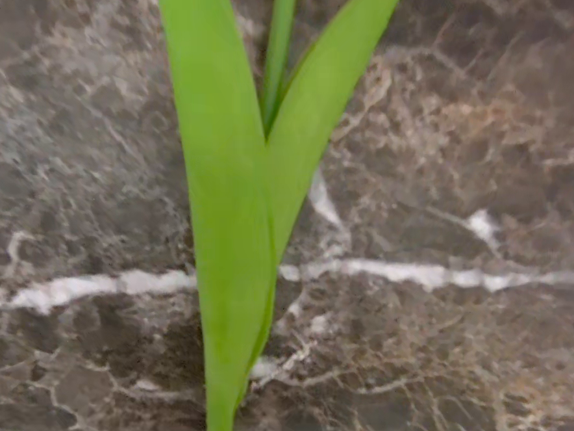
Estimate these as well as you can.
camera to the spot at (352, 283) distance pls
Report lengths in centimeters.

12.3 cm

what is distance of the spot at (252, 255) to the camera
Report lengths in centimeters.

10.9 cm

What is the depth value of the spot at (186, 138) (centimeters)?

10.7 cm

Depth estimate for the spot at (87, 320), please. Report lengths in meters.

0.108 m

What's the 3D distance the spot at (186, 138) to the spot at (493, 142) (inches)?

3.3 in

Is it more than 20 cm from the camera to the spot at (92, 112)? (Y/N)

N

